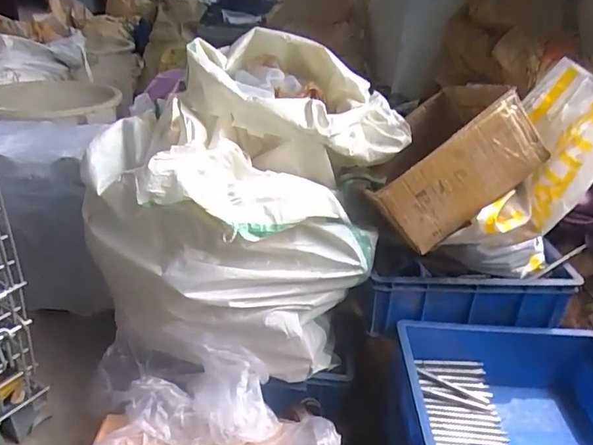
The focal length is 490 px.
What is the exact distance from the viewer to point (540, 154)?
0.82 meters

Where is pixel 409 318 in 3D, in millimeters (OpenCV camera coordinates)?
(218, 186, 953)

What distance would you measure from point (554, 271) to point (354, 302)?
408 mm

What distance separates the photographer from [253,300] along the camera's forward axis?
87.1cm

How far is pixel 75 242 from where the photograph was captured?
1.18 metres

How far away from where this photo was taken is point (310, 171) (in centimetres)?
101.5

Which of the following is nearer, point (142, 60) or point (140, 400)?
point (140, 400)

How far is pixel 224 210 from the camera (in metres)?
0.81

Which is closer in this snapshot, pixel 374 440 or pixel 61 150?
pixel 374 440

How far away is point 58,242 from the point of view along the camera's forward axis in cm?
117.4

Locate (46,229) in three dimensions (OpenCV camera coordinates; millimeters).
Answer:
(-602, 18, 1165)

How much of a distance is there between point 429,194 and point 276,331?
37.1cm

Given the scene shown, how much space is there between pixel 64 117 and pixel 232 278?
79.4 cm

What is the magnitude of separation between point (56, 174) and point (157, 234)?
37.9 cm

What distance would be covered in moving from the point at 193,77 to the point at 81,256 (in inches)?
20.99

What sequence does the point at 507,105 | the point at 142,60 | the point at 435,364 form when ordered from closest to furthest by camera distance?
1. the point at 507,105
2. the point at 435,364
3. the point at 142,60

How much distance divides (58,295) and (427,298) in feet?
3.05

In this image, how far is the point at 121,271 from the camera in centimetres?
92.3

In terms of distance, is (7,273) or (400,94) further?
(400,94)

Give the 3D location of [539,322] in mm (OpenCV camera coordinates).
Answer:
(477, 196, 969)

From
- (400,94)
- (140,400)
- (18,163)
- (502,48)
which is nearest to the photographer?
(140,400)

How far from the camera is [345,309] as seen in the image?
3.695ft

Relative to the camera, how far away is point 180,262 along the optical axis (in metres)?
0.85
